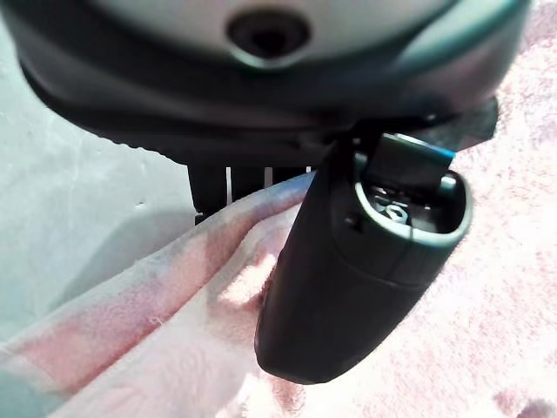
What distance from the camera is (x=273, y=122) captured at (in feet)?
0.173

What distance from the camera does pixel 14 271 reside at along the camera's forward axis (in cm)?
22.5

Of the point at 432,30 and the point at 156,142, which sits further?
the point at 156,142

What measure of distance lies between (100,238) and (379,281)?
0.766 ft

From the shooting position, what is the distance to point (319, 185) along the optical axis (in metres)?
0.062

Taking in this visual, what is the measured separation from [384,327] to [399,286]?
0.56 inches

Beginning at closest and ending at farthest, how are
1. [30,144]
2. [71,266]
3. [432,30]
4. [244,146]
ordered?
[432,30]
[244,146]
[30,144]
[71,266]

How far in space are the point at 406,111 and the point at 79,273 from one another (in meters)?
0.276

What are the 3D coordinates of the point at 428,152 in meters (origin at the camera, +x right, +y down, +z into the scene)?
(0.030, -0.013, 0.052)

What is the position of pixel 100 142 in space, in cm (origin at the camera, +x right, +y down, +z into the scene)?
(-12.5, -5.4, 18.2)

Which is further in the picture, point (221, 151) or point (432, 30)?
point (221, 151)

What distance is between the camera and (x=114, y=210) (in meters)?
0.205

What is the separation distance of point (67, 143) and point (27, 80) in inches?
5.48

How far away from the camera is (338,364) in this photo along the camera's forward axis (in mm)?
73

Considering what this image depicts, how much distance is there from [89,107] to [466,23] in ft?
0.233

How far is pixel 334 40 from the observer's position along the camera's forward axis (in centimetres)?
4.1

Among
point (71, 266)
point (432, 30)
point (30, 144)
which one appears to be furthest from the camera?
point (71, 266)

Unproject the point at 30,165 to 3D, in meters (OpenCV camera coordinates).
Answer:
(-0.180, -0.040, 0.186)

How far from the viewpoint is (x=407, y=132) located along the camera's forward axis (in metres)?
0.054

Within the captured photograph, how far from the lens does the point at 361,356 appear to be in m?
0.070

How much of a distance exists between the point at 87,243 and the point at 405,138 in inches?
9.83

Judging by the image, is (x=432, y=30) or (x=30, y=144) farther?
(x=30, y=144)

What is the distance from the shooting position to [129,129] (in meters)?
0.059
